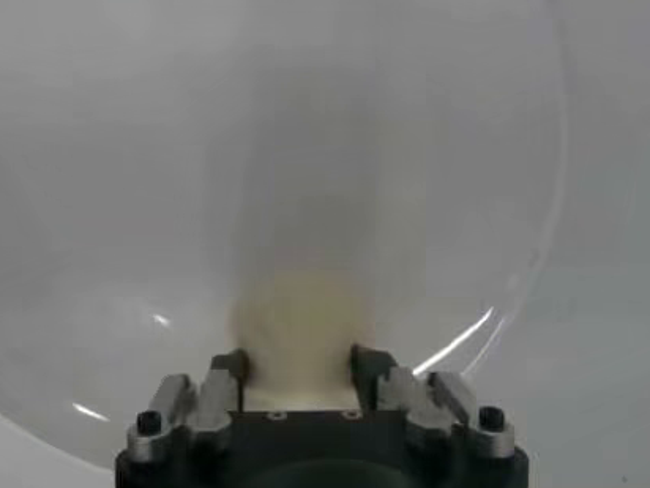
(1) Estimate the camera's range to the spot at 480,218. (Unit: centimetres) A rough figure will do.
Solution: Around 27 centimeters
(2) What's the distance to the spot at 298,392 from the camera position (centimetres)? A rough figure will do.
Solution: Around 23 centimeters
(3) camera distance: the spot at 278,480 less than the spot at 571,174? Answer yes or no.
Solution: Yes
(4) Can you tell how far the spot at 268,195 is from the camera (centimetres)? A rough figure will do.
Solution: Around 25 centimeters
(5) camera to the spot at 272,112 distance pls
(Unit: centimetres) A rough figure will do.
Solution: Around 24 centimeters
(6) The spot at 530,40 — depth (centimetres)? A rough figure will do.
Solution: Around 25 centimeters
